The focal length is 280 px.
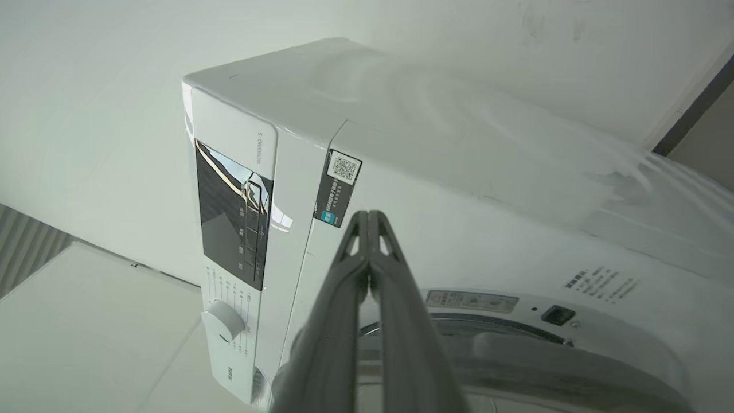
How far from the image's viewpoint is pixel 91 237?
1.625 metres

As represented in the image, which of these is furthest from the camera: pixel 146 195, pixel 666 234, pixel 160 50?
pixel 146 195

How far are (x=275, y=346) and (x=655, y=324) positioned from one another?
0.415m

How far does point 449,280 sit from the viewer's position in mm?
250

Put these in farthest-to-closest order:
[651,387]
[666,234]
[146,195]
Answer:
[146,195] > [666,234] > [651,387]

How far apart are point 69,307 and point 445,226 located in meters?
1.958

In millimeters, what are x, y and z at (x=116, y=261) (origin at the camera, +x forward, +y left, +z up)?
(1646, 1462, -342)

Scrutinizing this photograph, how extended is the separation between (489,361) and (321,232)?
6.45 inches

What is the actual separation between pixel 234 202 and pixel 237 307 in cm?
17.3

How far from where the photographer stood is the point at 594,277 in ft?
0.722

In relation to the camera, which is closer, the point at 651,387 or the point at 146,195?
the point at 651,387

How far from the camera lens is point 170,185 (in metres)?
1.213

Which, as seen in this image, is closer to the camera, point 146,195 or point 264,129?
point 264,129

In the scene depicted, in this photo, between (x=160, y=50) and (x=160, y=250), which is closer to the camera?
(x=160, y=50)

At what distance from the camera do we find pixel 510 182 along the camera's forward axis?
9.20 inches

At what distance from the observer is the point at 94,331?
129.4 centimetres

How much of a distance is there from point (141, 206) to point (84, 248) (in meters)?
0.735

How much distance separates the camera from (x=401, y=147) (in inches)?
9.20

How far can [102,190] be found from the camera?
1344mm

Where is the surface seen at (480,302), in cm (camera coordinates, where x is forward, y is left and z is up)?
(26.5, -10.9, -9.2)

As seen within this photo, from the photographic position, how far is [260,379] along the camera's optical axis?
0.460 meters

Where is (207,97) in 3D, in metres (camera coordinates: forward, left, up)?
(0.221, 0.122, 0.083)

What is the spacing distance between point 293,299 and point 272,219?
0.352ft
